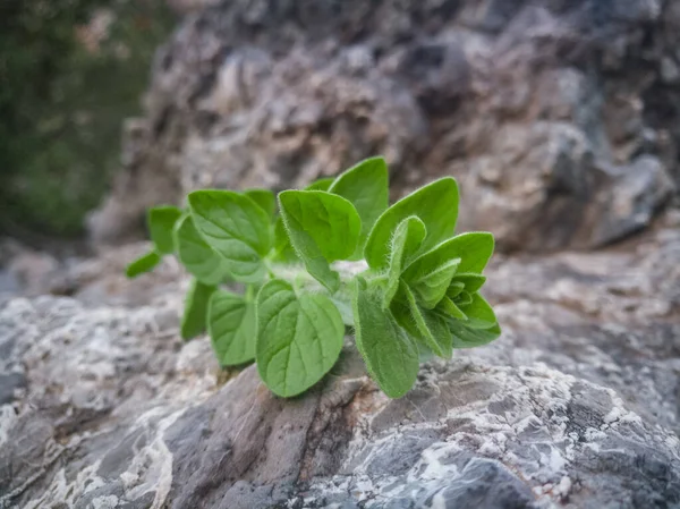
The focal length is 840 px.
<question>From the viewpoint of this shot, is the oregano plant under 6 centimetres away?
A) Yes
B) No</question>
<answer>B)</answer>
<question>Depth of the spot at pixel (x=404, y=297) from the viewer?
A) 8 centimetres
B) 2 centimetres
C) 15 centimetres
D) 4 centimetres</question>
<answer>C)</answer>
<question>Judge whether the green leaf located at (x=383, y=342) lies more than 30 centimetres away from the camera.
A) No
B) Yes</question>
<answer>A)</answer>
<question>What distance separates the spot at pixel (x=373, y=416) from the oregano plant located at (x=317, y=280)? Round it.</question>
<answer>3 centimetres</answer>
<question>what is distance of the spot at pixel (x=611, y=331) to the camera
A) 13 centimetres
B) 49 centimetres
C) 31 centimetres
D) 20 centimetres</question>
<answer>D)</answer>
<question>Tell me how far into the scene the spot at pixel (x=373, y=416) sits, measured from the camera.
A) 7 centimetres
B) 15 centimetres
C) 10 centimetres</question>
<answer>B)</answer>
